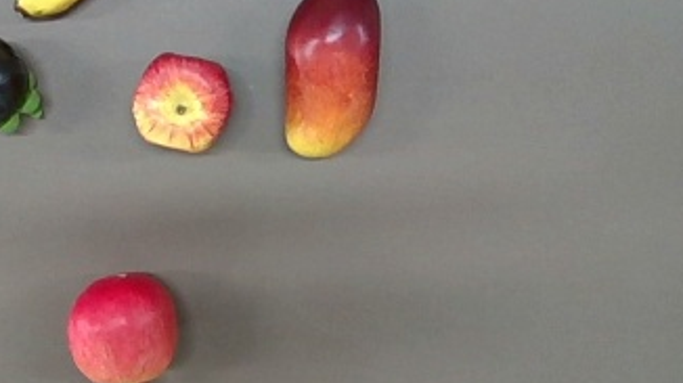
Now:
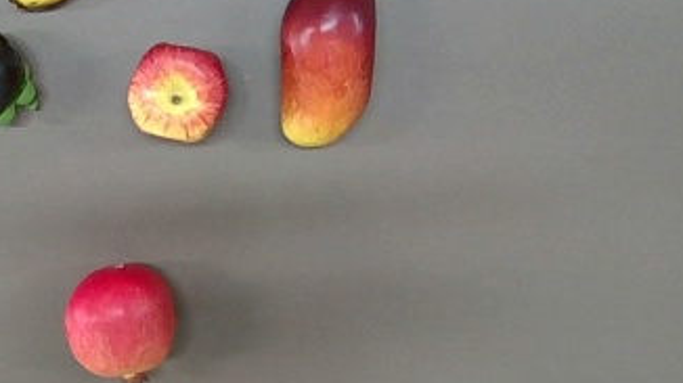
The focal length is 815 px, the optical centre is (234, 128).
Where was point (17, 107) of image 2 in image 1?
[22, 116]
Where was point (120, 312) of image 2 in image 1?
[123, 322]
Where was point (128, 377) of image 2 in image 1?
out of view
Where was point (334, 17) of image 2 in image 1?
[339, 29]
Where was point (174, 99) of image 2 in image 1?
[179, 109]
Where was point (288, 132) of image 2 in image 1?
[291, 143]
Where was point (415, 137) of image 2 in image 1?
[419, 148]
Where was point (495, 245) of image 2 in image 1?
[497, 257]
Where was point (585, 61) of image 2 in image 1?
[588, 74]
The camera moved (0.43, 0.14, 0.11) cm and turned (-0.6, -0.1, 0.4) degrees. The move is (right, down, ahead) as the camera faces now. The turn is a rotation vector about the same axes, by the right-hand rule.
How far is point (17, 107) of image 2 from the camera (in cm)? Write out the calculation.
Same point in image 1: (22, 116)
Lens distortion: small
Without the rotation = (22, 116) rotated by (0.6, 0.1, -0.4) degrees = (23, 109)
Disparity in x = 23 − 17 = 6 px, too small to triangulate
Estimated depth ≈ 58.5 cm
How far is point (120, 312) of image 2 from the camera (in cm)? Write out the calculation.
Same point in image 1: (123, 322)
Lens distortion: small
Without the rotation = (123, 322) rotated by (0.6, 0.1, -0.4) degrees = (126, 314)
Disparity in x = 126 − 120 = 6 px, too small to triangulate
Estimated depth ≈ 54.7 cm
